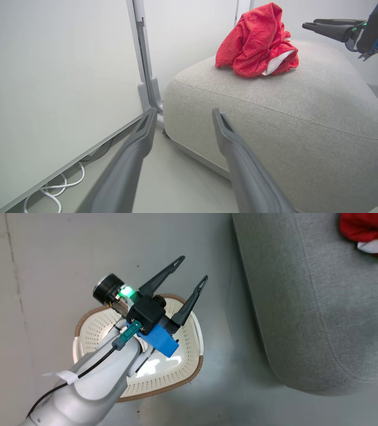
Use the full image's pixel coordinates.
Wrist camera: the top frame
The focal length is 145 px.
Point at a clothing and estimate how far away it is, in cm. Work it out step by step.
Position in the image: (254, 44)
Opposite edges: (240, 17), (263, 75)
Size in pixels = sqrt((263 - 240)^2 + (75 - 17)^2) = 62 px
True size ≈ 15.3 cm
Distance = focal length * true size / size in pixels = 145 * 15.3 / 62 = 35.8 cm
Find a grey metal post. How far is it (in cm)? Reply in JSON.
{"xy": [144, 59], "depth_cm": 65.8}
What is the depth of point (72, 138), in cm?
48.5
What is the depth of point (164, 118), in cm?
52.9
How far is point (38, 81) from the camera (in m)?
0.373
